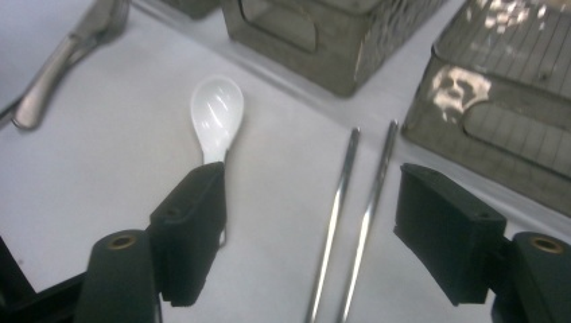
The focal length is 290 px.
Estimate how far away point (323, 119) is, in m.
0.24
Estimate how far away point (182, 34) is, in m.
0.31
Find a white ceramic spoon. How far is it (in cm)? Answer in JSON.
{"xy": [217, 112], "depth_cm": 23.3}
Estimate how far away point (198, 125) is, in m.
0.23
